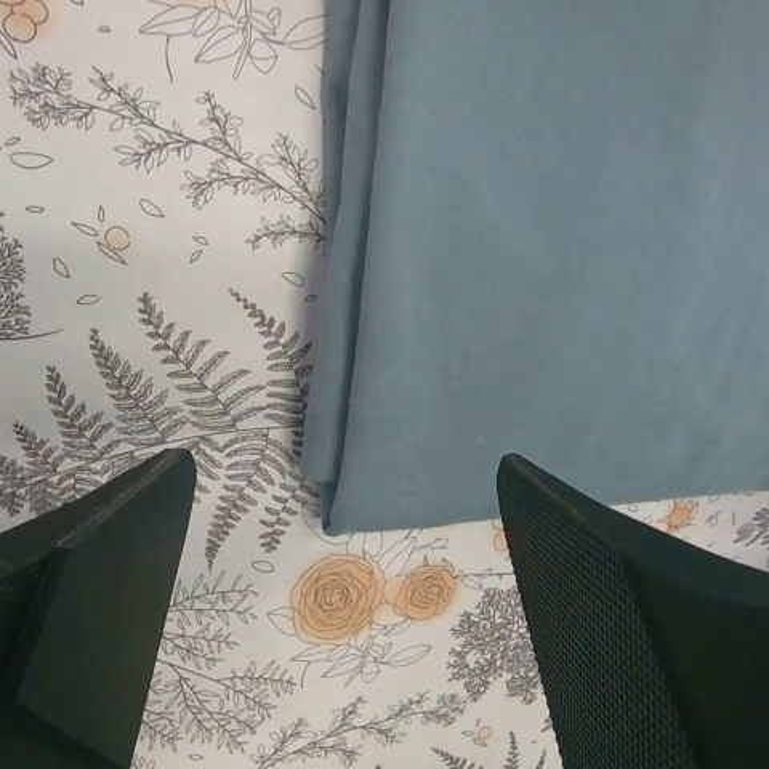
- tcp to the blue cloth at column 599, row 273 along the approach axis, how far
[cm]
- 9.9 cm
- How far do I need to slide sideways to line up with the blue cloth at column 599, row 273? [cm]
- 9.4 cm right
